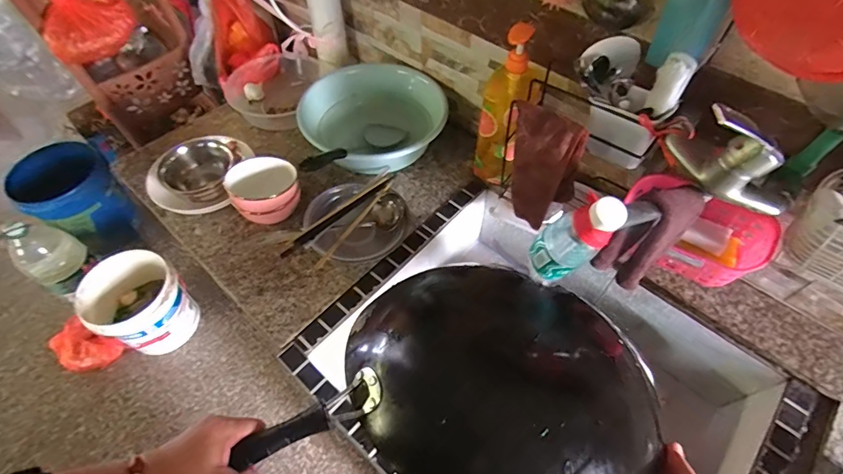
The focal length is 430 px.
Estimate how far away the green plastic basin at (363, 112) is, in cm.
91.9
